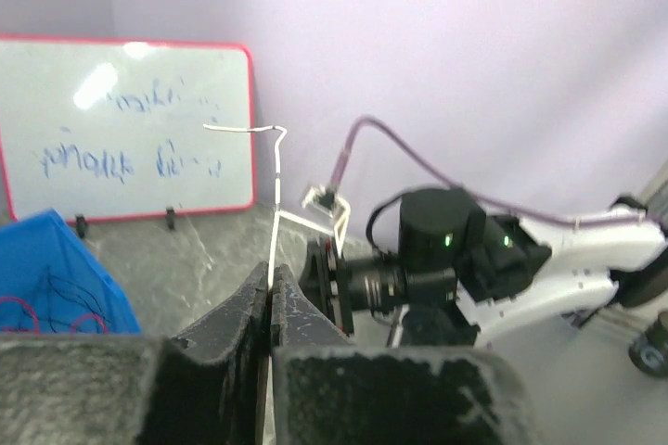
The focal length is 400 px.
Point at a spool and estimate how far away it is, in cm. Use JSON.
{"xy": [656, 351], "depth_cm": 62.2}
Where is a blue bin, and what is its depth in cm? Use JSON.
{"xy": [21, 271], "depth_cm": 57.9}
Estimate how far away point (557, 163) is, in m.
0.620
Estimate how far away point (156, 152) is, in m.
0.709
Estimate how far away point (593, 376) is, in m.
0.629
